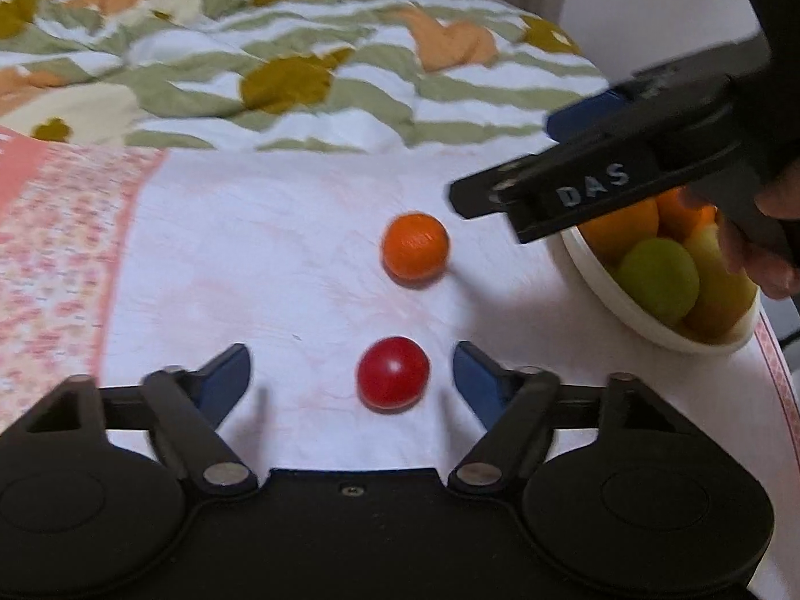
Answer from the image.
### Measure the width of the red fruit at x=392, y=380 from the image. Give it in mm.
about 33 mm

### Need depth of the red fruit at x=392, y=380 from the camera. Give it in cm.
about 17.7 cm

